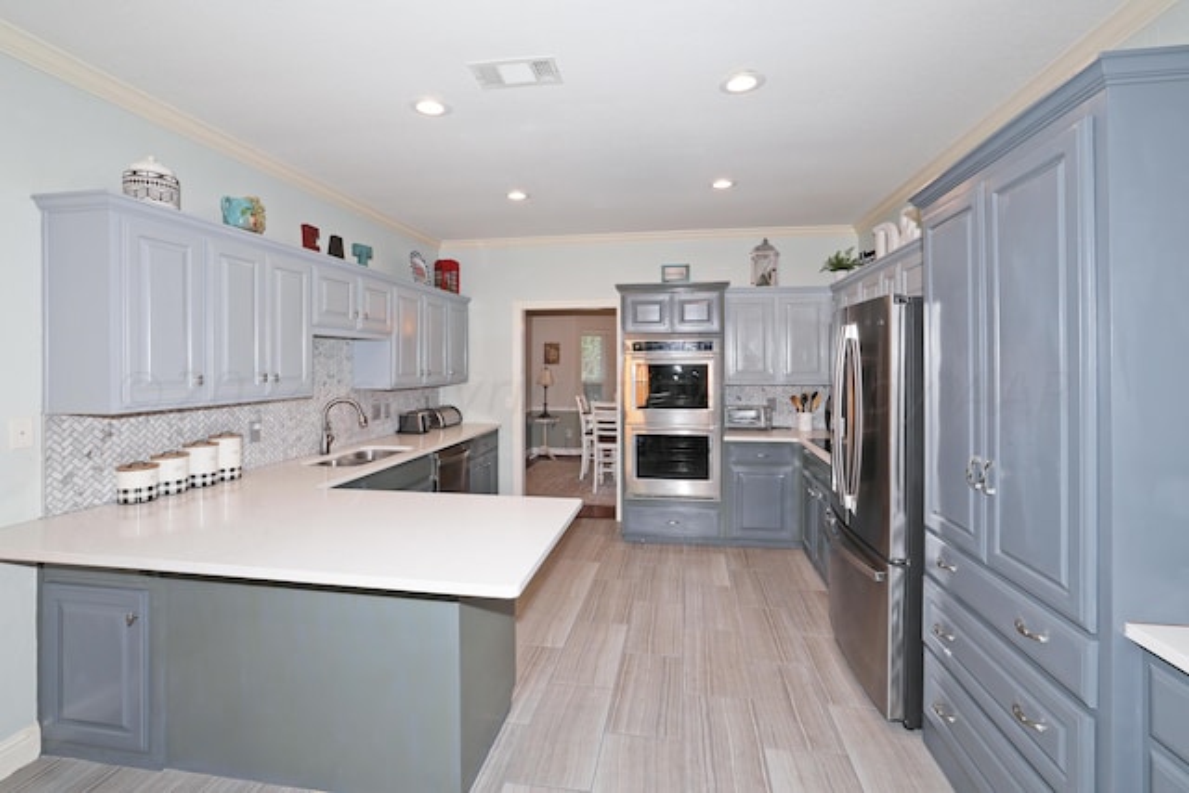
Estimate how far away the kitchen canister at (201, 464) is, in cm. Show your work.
Endpoints: (201, 440), (201, 487)
Real size ≈ 22.9 cm
Size in the image = 487 − 440 = 47 px
Focal length ≈ 560 px
Distance from the camera = focal length × real size / size in the image = 560 × 22.9 / 47 = 272.9 cm
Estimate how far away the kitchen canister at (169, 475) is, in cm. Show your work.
Endpoints: (169, 450), (169, 495)
Real size ≈ 20.1 cm
Size in the image = 495 − 450 = 45 px
Distance from the camera = focal length × real size / size in the image = 560 × 20.1 / 45 = 250.1 cm
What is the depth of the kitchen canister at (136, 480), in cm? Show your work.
Endpoints: (115, 482), (158, 482)
Real size ≈ 18.4 cm
Size in the image = 158 − 115 = 43 px
Distance from the camera = focal length × real size / size in the image = 560 × 18.4 / 43 = 239.6 cm
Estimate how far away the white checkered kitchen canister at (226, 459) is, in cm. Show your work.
Endpoints: (226, 431), (226, 481)
Real size ≈ 25.7 cm
Size in the image = 481 − 431 = 50 px
Distance from the camera = focal length × real size / size in the image = 560 × 25.7 / 50 = 287.8 cm
